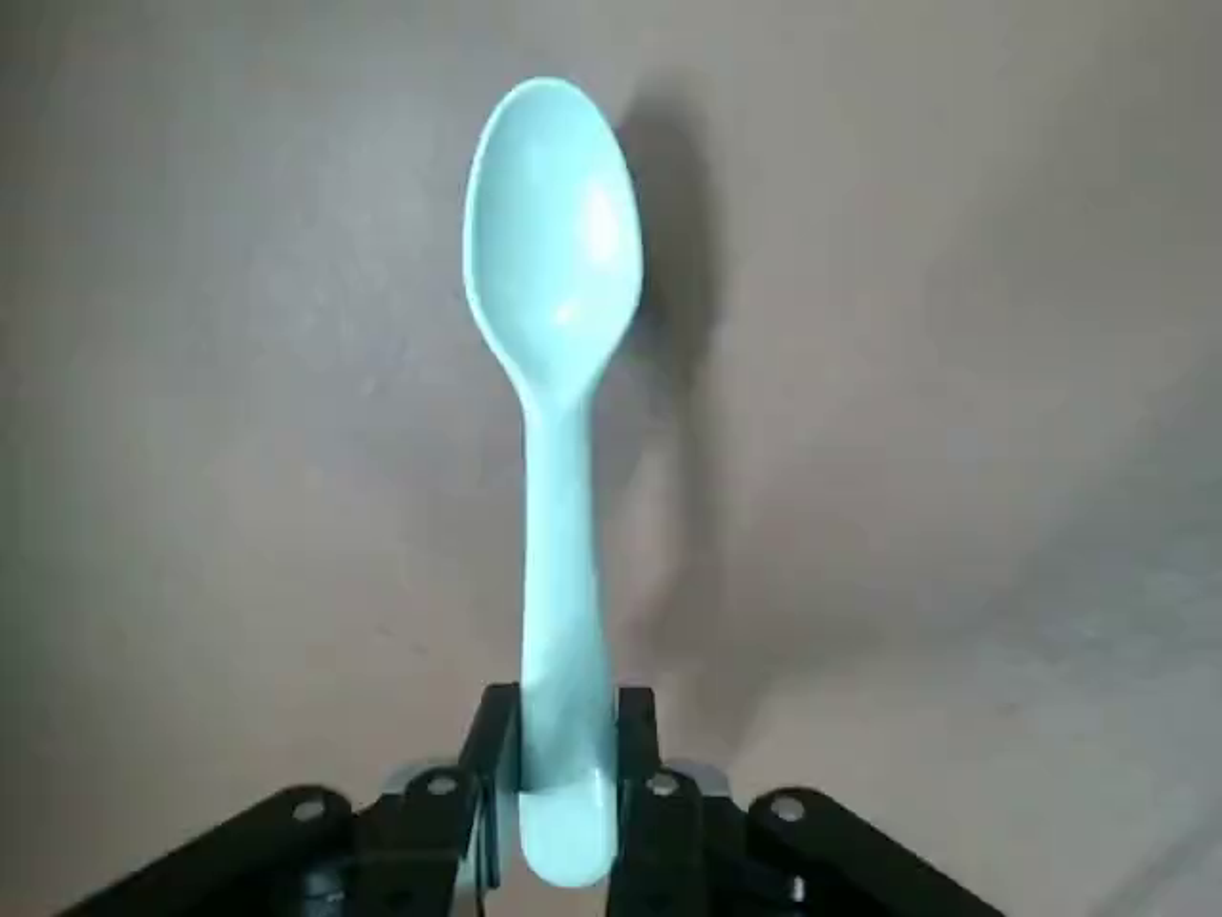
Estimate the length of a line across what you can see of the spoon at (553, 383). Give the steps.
True span ≈ 14.2 cm
Edge pixels: (553, 79), (553, 883)
Span in pixels = 883 - 79 = 804 px
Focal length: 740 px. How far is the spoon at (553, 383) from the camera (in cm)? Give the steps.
Distance from the camera = focal length · true span / span in pixels = 740 · 14.2 / 804 = 13.1 cm
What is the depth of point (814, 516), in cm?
16.5
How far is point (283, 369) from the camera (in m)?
0.19
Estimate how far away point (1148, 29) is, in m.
0.12
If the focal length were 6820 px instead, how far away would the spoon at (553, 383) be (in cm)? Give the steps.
Distance from the camera = focal length · true span / span in pixels = 6820 · 14.2 / 804 = 120.5 cm
